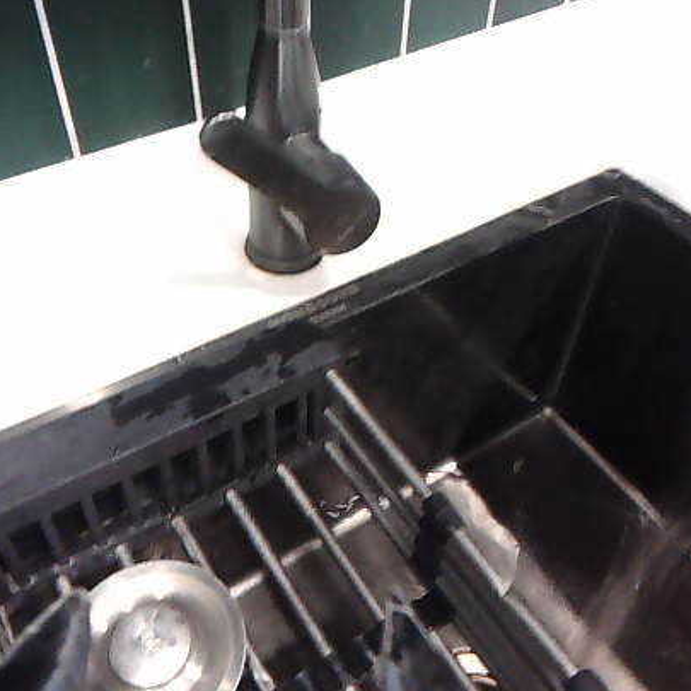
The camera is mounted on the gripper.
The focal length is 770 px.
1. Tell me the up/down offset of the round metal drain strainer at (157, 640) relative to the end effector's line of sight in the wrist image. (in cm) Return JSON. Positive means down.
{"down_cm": 22.1}
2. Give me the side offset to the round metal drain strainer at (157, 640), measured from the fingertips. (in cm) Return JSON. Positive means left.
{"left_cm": 6.2}
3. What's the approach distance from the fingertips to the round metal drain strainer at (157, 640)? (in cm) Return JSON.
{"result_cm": 17.0}
